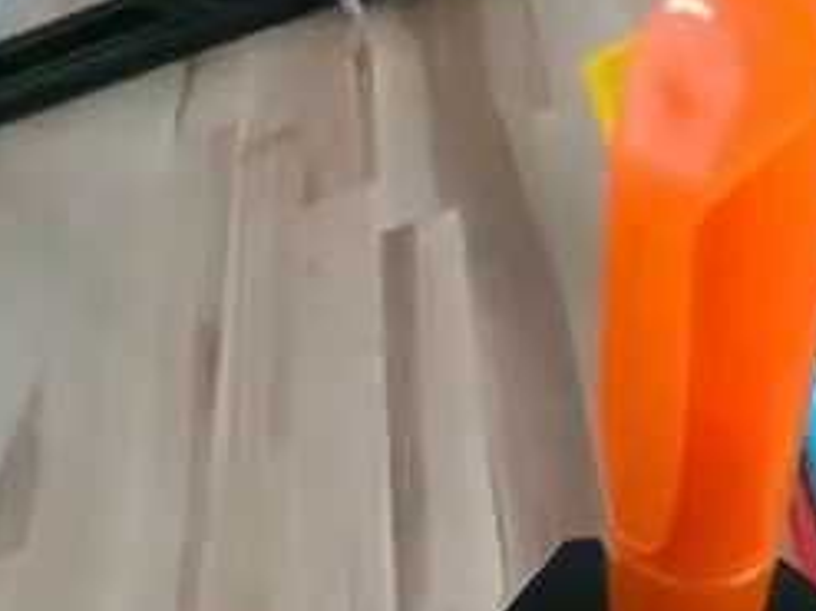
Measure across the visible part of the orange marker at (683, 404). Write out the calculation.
Real span ~ 1.4 cm
Edges: (598, 399), (803, 411)
Span in the image = sqrt((803 - 598)**2 + (411 - 399)**2) = 205 px
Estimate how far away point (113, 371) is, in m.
0.544
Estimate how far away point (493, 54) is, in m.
0.604
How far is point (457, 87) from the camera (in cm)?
59.6
